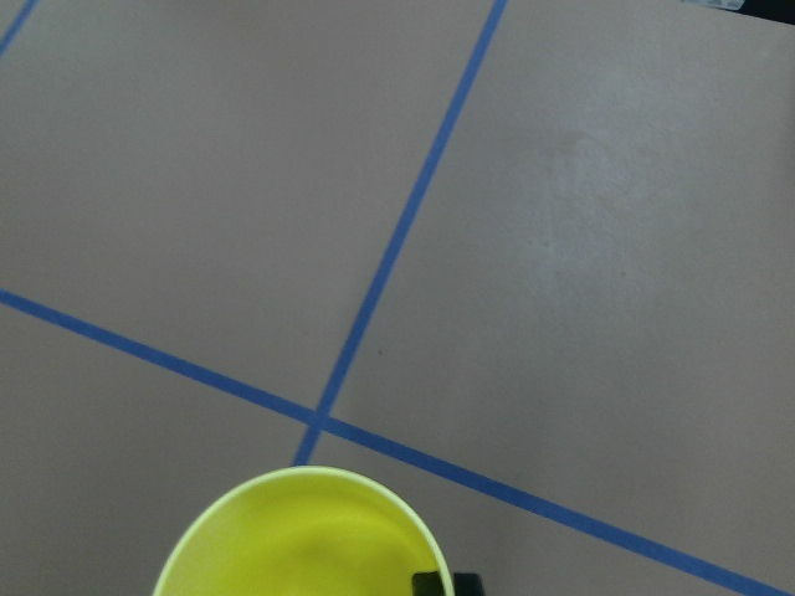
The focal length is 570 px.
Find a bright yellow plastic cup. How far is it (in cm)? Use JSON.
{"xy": [311, 530], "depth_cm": 20.1}
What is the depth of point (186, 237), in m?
0.40
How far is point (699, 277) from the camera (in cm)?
37.9
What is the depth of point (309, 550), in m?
0.21
